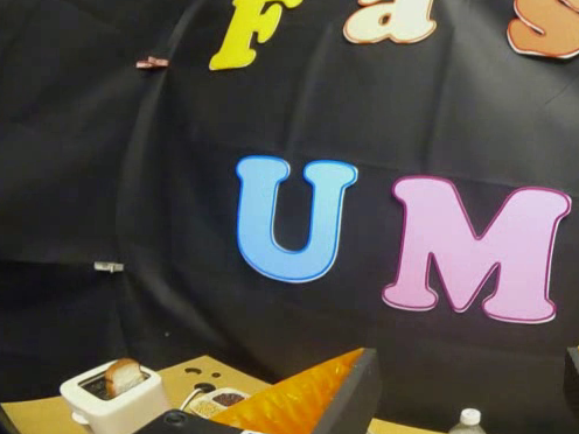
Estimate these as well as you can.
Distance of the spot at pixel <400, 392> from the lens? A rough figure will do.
75 cm

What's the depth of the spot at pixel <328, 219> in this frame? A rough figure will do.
83 cm

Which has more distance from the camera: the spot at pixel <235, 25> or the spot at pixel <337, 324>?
the spot at pixel <235, 25>

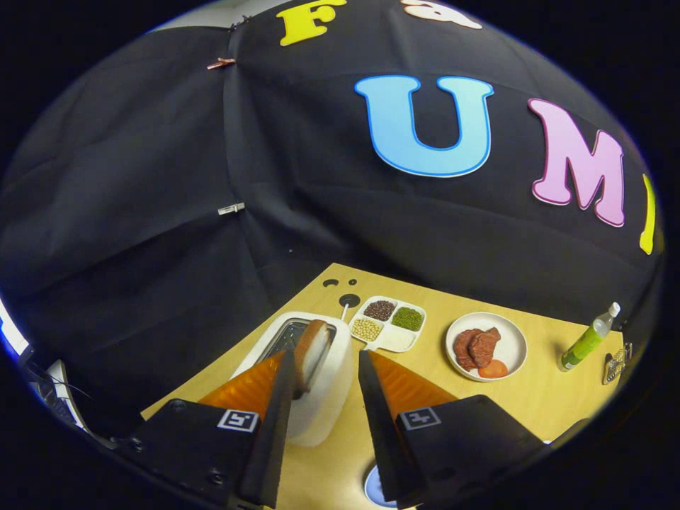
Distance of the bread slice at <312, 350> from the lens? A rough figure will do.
23 cm

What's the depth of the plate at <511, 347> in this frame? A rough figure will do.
37 cm

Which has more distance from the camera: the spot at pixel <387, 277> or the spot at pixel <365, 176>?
the spot at pixel <387, 277>

